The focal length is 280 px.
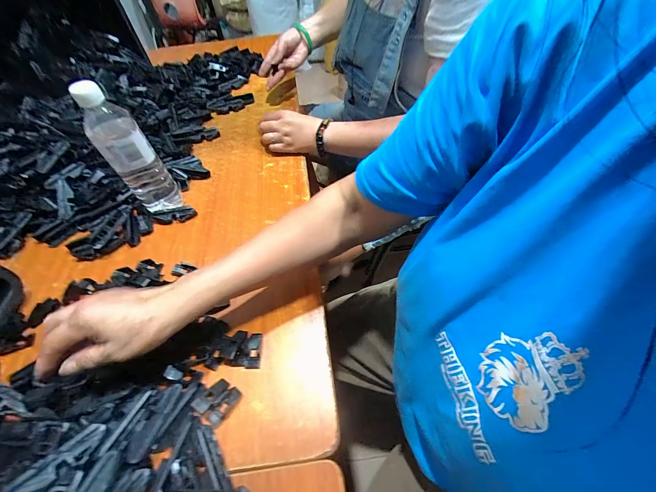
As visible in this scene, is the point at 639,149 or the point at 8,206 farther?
the point at 8,206

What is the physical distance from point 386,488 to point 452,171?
0.43m

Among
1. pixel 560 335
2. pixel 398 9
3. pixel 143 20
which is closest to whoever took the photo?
pixel 560 335

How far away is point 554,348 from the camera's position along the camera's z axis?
16.2cm

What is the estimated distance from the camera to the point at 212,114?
2.312ft

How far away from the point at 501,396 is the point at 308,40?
83.4cm

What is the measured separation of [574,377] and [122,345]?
34.7 cm

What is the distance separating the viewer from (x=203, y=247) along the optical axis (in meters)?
0.47

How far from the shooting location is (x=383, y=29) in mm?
481

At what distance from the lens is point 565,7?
14.2 cm

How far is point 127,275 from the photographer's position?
17.04 inches

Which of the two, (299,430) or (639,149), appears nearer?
(639,149)

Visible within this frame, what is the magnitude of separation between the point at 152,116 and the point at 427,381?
74.5cm

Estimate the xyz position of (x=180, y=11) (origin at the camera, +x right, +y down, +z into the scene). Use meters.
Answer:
(-1.035, -1.646, 1.970)

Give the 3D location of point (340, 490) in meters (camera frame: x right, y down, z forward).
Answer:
(0.013, 0.241, 0.277)

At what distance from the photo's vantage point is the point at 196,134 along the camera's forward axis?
0.64m

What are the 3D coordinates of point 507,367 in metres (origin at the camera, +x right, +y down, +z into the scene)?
(0.122, 0.082, 0.191)

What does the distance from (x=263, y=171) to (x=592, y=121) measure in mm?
510

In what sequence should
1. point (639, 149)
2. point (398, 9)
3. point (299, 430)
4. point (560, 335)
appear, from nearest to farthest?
point (639, 149), point (560, 335), point (299, 430), point (398, 9)

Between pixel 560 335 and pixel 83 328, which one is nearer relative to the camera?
pixel 560 335

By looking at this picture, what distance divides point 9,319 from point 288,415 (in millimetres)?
416

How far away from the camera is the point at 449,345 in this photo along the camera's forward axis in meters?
0.24

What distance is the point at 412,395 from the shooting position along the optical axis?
0.993ft
